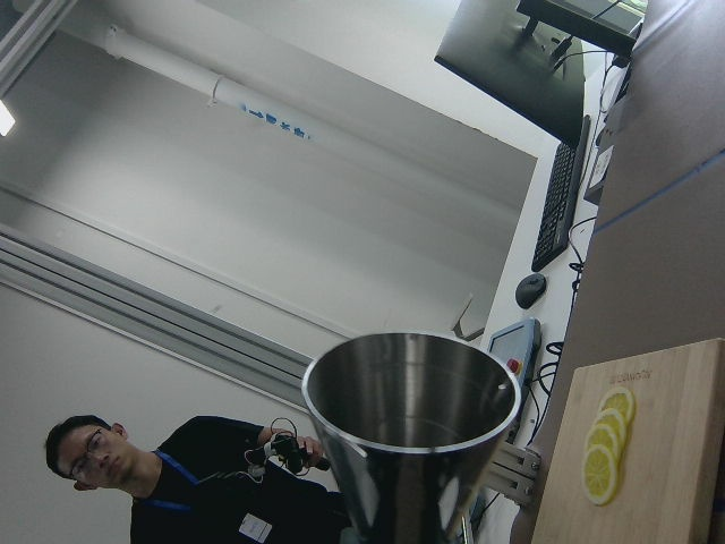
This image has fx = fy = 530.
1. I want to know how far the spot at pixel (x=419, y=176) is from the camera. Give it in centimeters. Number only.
265.8
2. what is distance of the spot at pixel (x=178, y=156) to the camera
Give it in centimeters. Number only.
282.9
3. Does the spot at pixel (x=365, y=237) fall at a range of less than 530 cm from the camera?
yes
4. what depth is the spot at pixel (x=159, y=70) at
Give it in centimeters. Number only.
264.1
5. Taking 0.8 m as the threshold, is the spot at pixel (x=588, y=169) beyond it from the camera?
yes
